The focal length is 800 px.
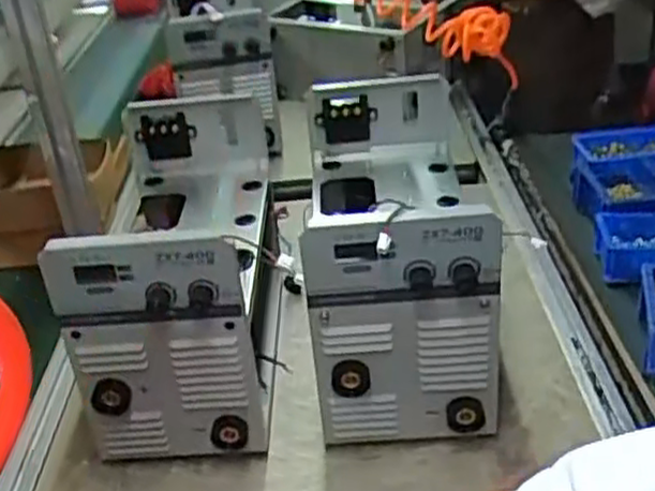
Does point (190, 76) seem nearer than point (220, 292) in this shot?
No

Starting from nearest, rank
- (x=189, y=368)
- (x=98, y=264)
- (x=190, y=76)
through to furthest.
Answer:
(x=98, y=264) → (x=189, y=368) → (x=190, y=76)

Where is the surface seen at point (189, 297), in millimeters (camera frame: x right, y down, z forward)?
(-128, 48, 734)

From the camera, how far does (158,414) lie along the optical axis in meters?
0.813

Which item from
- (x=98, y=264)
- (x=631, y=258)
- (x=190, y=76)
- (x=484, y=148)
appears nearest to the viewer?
(x=98, y=264)

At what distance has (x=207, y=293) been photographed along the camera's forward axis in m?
0.734

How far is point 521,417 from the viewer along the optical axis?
2.834ft

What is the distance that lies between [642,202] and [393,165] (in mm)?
345

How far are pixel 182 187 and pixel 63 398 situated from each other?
0.374m

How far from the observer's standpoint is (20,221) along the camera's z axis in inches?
44.88

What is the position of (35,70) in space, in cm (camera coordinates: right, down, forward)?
(-37.5, -22.6, 101.1)

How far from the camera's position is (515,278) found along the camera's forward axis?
1077 mm

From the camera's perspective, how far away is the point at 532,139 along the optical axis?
1.431 meters

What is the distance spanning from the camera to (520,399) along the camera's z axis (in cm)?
88.5

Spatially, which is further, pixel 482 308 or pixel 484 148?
pixel 484 148

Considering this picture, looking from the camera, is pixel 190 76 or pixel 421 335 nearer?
pixel 421 335

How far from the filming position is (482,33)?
4.148 feet

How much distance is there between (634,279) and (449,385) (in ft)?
1.170

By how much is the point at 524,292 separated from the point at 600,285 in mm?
107

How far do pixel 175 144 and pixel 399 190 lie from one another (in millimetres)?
306

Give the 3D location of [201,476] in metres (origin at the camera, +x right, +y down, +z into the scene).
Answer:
(-0.134, 0.245, 0.839)

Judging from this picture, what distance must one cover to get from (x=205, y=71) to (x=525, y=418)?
0.888m

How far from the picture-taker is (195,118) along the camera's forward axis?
1053mm
